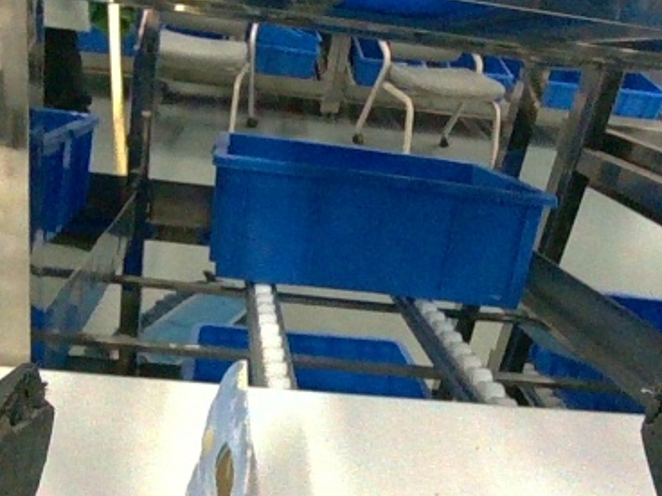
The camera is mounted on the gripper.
Guess how far the spot at pixel (24,150) is from the lens.
about 47.0 cm
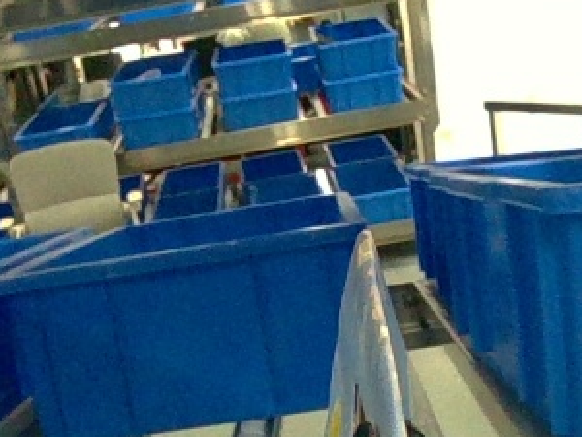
Guess how far the spot at pixel (101,368) is from the lens.
about 69.9 cm
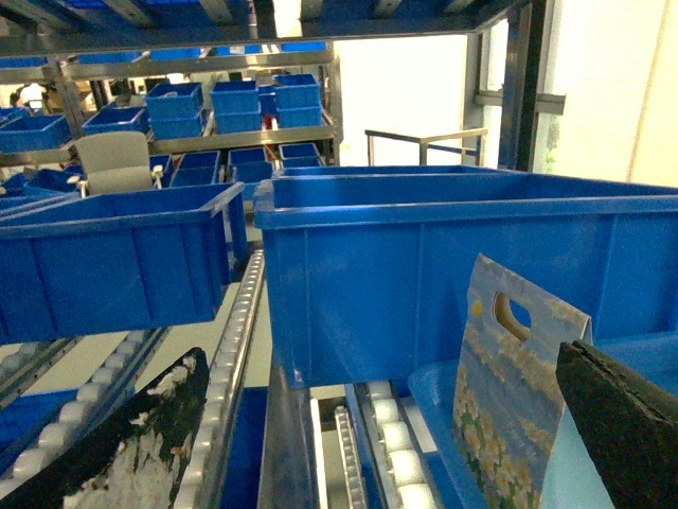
Guess how far the spot at pixel (388,287) is from the lens.
about 38.1 cm
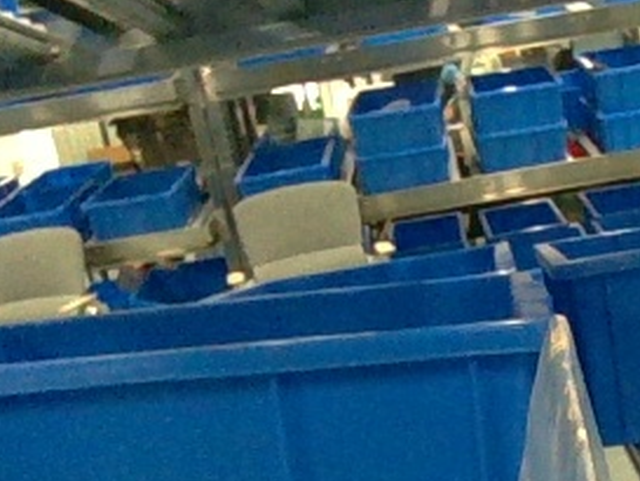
Guess how far the spot at pixel (423,383) is from the lens.
about 47.6 cm
